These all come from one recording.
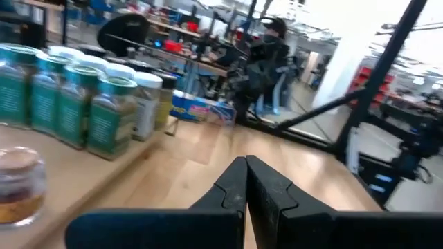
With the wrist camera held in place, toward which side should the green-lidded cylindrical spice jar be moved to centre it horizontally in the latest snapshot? right
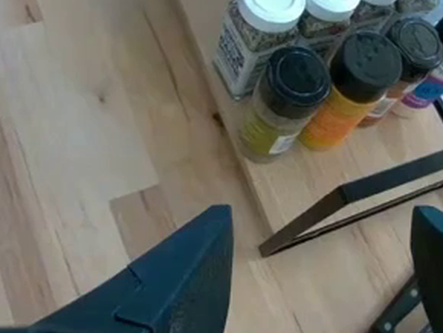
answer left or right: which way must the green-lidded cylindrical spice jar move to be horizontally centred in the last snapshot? left
